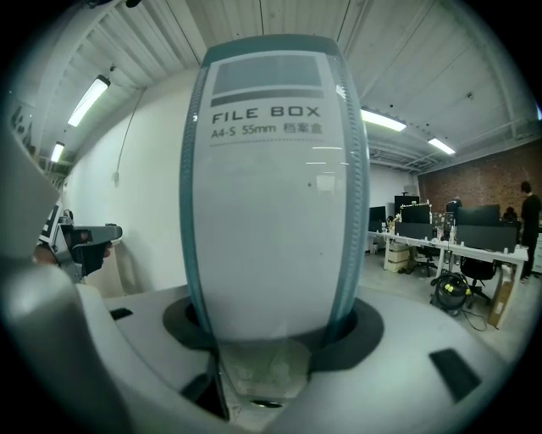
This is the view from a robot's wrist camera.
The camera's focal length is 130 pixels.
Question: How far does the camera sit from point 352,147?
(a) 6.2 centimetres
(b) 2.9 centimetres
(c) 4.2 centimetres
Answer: c

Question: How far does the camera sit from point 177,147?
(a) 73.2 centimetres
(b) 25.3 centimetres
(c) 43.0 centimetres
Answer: a

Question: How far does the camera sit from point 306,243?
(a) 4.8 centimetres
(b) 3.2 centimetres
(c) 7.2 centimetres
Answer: a

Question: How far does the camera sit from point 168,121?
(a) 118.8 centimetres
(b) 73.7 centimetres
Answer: b

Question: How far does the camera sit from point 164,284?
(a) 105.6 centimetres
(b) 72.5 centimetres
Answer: b

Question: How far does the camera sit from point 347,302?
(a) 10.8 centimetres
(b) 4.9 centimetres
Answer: b

